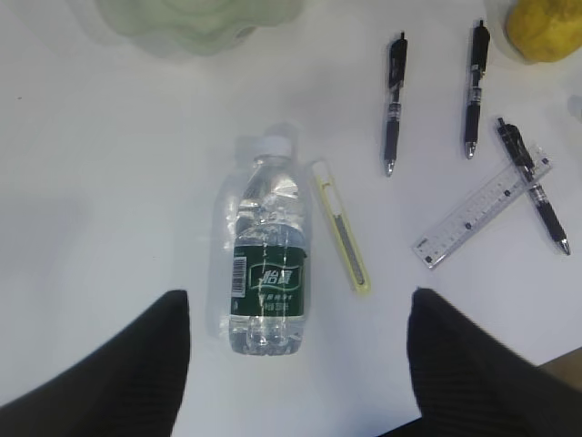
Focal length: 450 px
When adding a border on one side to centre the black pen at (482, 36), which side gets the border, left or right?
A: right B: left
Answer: A: right
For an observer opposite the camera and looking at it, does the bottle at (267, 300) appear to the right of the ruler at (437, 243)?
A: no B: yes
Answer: B: yes
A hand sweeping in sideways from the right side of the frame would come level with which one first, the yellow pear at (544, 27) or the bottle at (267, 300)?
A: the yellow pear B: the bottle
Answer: A: the yellow pear
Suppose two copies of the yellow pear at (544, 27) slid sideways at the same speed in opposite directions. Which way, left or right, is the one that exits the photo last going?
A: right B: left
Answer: B: left
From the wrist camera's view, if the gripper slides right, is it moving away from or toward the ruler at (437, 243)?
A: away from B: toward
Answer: B: toward
